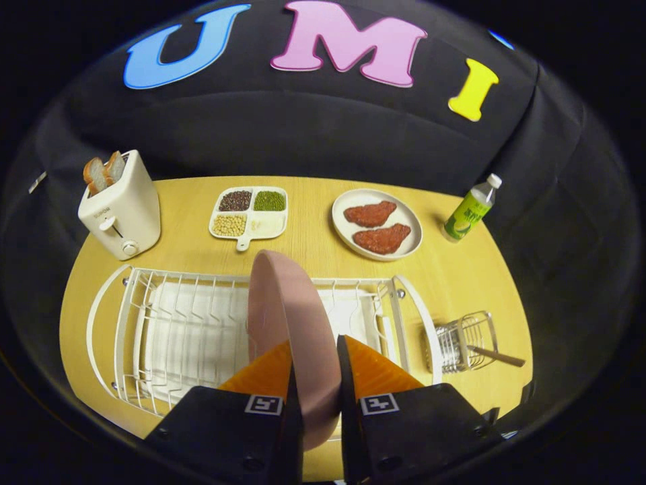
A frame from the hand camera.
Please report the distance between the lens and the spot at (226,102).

The depth is 362 millimetres.

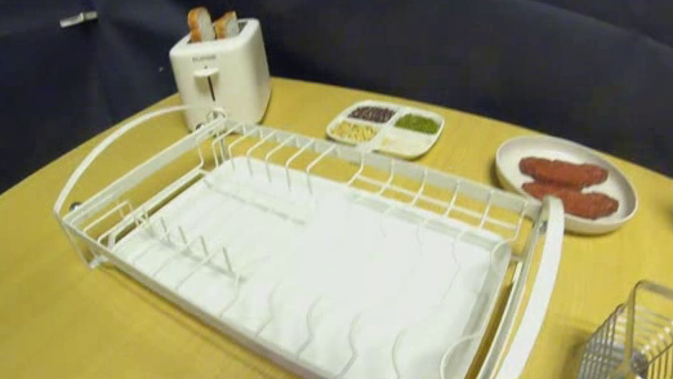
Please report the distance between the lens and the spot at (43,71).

The depth is 800 millimetres.

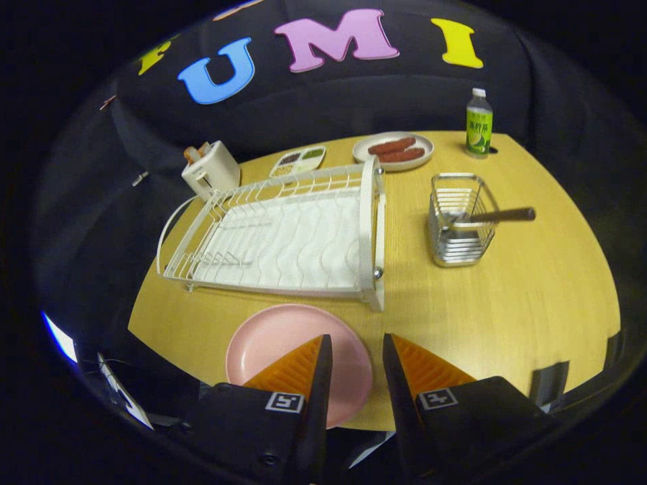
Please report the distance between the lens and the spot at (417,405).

The depth is 57 millimetres.

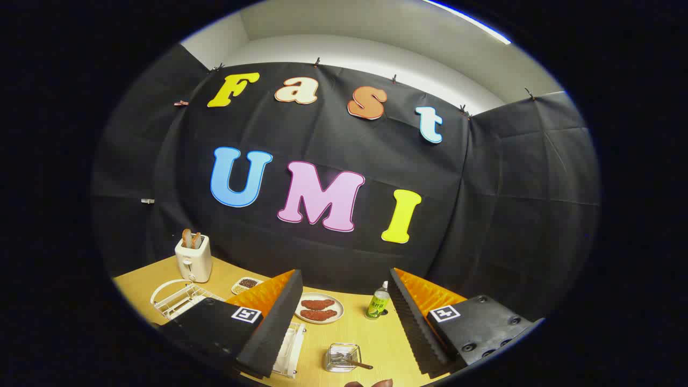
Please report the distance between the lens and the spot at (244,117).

The depth is 675 millimetres.

